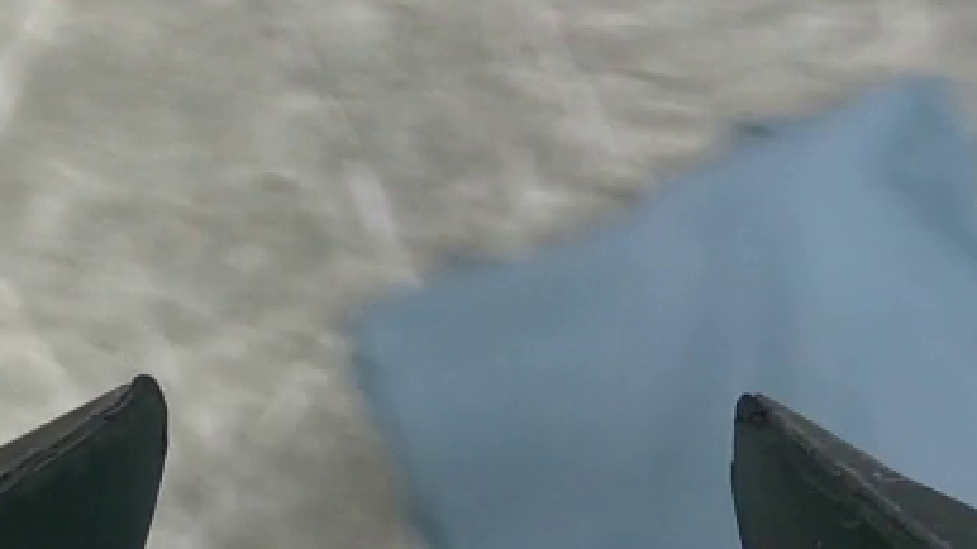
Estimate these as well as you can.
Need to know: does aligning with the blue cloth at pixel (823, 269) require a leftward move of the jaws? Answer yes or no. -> No.
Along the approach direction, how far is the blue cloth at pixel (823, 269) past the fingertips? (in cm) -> Around 19.8 cm to go.
